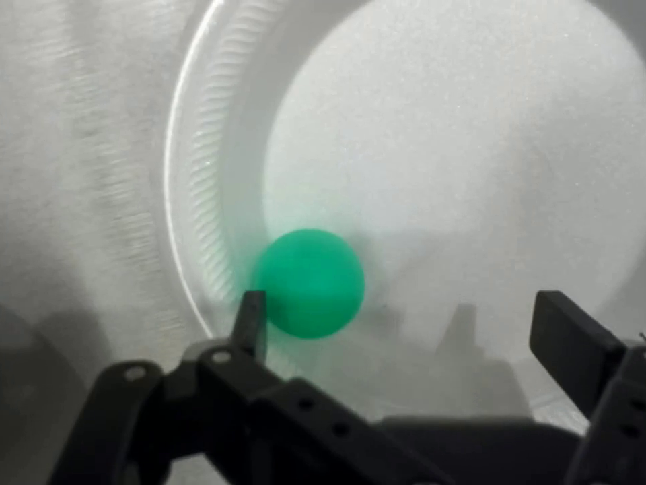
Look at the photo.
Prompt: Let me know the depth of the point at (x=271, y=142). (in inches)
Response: Roughly 7.4 inches from the viewpoint.

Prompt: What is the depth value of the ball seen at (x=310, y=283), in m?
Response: 0.171 meters from the camera.

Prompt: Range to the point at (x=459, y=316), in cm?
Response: It's 20.6 centimeters away.

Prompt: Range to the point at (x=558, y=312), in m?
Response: It's roughly 0.145 meters from the lens.

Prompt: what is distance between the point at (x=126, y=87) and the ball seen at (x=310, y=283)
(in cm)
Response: Around 10.1 centimeters.

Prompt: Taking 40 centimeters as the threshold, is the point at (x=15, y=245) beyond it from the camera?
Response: Nope.

